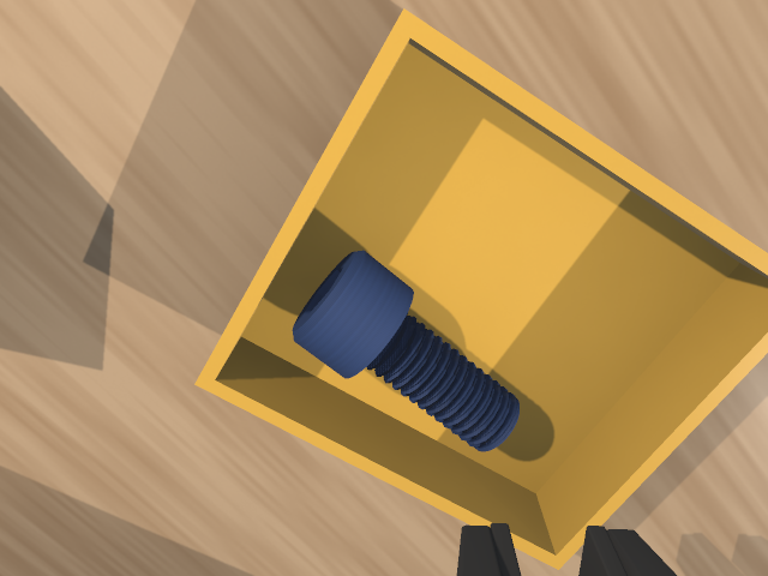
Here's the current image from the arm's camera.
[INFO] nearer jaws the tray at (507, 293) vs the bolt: bolt
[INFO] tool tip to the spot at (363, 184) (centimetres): 10.8
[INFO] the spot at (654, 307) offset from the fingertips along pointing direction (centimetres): 9.9
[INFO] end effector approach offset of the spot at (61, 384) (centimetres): 10.3
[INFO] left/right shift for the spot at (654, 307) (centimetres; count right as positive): 5.7
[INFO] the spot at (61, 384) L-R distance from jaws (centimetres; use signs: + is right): -13.0
